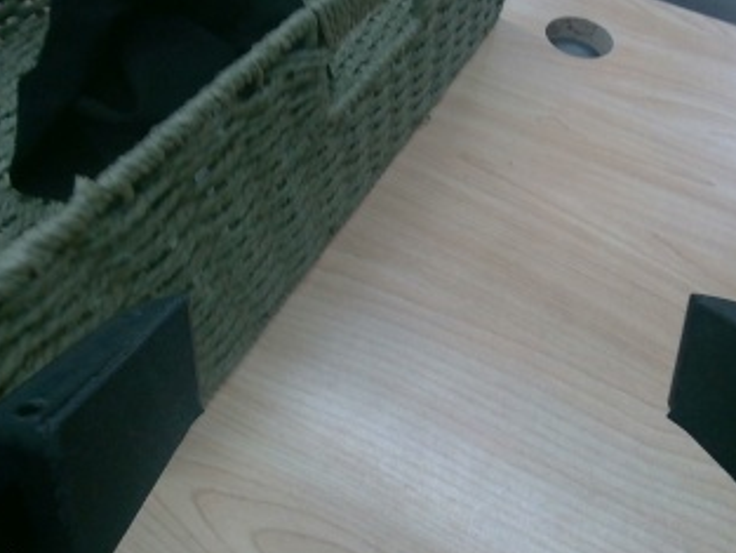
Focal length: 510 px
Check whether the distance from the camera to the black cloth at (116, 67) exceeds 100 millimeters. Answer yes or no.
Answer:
Yes.
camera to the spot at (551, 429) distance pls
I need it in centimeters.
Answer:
22.0 centimeters.
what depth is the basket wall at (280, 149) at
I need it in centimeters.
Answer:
18.5 centimeters.
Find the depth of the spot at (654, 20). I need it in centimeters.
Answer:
37.7 centimeters.
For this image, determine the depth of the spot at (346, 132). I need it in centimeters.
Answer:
22.7 centimeters.
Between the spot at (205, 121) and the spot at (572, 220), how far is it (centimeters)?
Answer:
20.7 centimeters.
